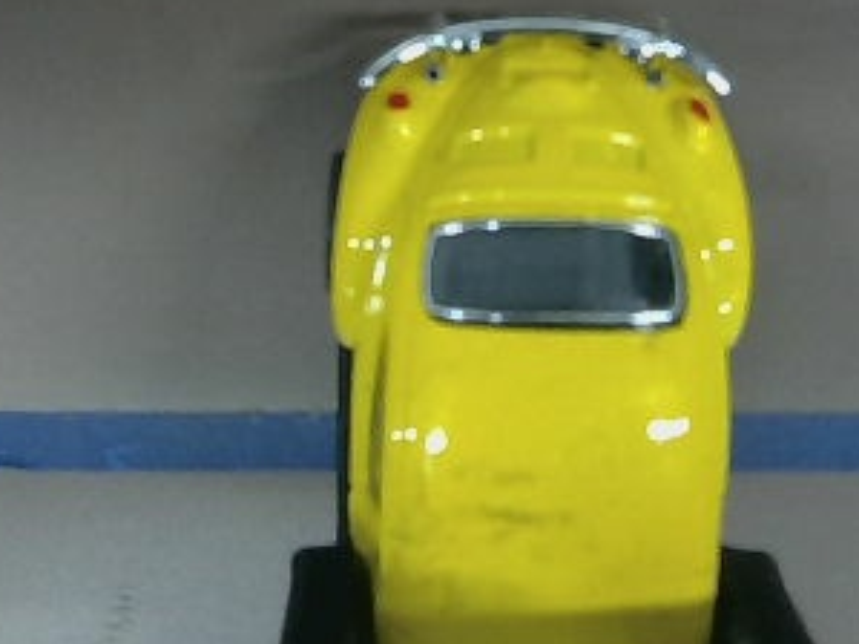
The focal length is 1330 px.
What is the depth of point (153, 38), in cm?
16.8
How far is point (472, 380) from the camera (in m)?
0.134
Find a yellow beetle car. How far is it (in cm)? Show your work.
Location: (541, 199)
Edges: (346, 428), (728, 428)
Apparent span = 728 − 346 = 382 px
Real span ≈ 4.1 cm
Depth = focal length × real span ÷ apparent span = 1330 × 4.1 ÷ 382 = 14.3 cm
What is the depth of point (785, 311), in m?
0.183
